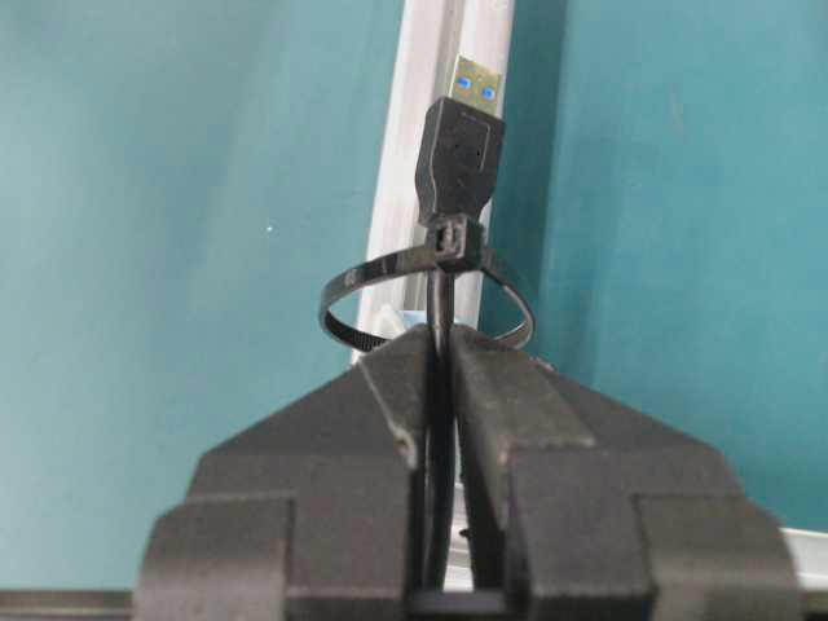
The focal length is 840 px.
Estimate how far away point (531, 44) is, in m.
0.26
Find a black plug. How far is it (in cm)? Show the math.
Pixel: (459, 148)
Endpoints: (418, 158), (497, 170)
Size in the image = √((497 − 418)² + (170 − 158)²) = 80 px
Physical size ≈ 1.4 cm
Distance = focal length × physical size ÷ size in the image = 840 × 1.4 ÷ 80 = 14.7 cm
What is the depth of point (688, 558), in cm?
7.7
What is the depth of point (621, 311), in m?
0.24
